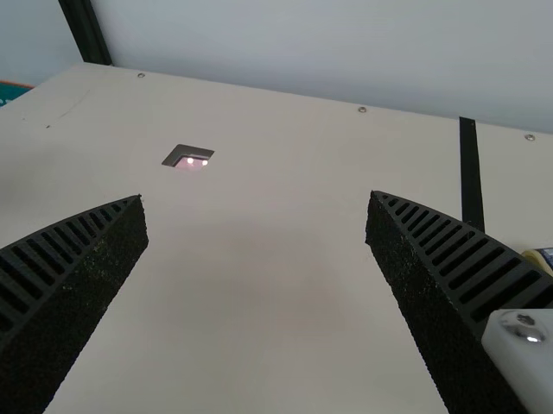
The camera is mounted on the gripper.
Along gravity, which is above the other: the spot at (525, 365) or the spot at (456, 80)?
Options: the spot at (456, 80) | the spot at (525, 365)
the spot at (525, 365)
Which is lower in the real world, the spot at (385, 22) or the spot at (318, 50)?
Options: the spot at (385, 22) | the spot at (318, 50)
the spot at (318, 50)
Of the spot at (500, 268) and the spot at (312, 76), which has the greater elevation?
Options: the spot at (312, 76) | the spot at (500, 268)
the spot at (500, 268)
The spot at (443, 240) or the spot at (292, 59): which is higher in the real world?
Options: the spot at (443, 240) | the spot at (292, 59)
the spot at (443, 240)
